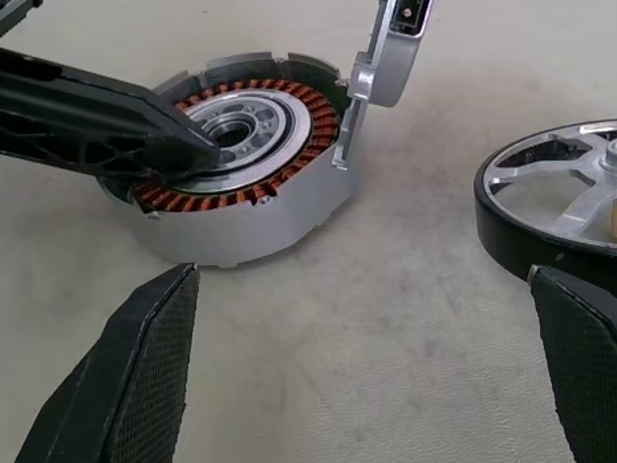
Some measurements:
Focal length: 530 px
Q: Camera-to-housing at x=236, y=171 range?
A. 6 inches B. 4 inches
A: A
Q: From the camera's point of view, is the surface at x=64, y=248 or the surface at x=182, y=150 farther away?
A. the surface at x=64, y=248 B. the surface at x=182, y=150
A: A
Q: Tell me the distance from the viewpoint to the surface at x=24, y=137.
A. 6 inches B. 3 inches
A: A
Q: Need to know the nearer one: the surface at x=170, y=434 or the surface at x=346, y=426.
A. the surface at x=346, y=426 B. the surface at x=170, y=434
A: B
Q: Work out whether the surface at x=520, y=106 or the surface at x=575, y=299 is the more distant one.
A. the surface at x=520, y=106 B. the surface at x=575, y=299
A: A
